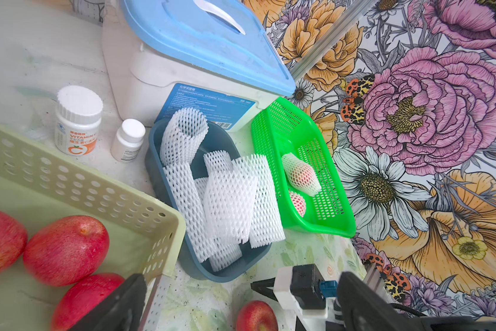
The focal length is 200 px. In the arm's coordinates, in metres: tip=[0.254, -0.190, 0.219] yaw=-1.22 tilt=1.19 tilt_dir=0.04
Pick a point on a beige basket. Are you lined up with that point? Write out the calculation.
Beige basket: at (88, 185)
Spot straight below the gripper: (154, 304)
Offset right in the picture ≈ -0.084 m
Offset up in the picture ≈ 0.098 m
Picture right, in the arm's axes = (cos(yaw), sin(yaw)) = (cos(-1.22), sin(-1.22)) = (0.344, -0.939)
Picture up, in the arm's axes = (-sin(yaw), cos(yaw)) = (0.939, 0.344)
Move = offset right · picture right + offset up · picture up = -0.084 · (0.344, -0.939) + 0.098 · (0.939, 0.344) = (0.063, 0.113) m
New position = tip + move = (0.254, -0.190) + (0.063, 0.113) = (0.317, -0.077) m
Length of the move = √(0.063² + 0.113²) = 0.129 m
Lined up (within 0.02 m)? 0.129 ≥ 0.02, so no
